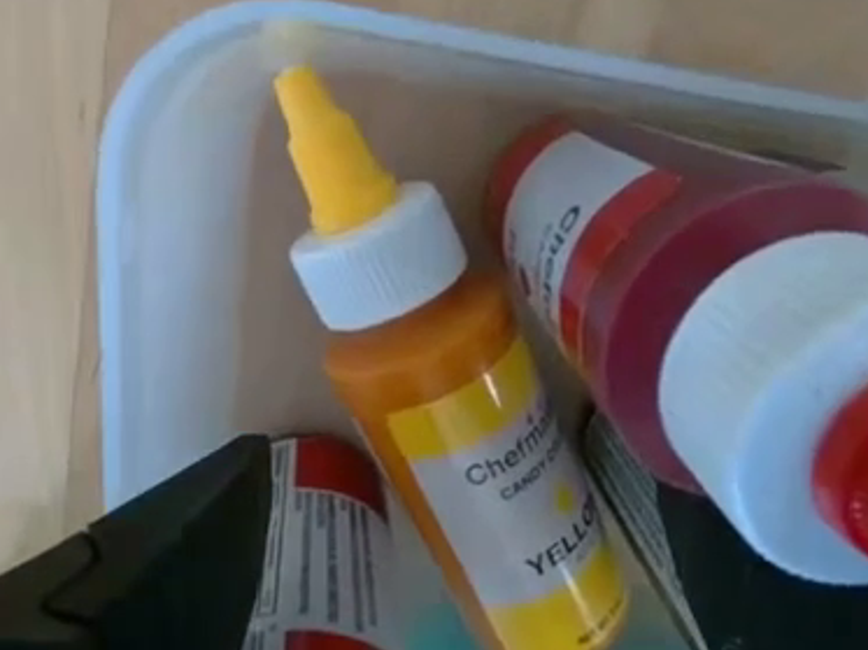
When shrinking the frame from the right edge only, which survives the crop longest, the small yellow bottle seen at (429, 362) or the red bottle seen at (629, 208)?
The small yellow bottle
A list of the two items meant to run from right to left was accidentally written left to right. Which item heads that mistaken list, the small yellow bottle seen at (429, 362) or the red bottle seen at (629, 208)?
The small yellow bottle
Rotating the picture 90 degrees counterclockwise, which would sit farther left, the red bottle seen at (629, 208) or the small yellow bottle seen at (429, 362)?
The red bottle
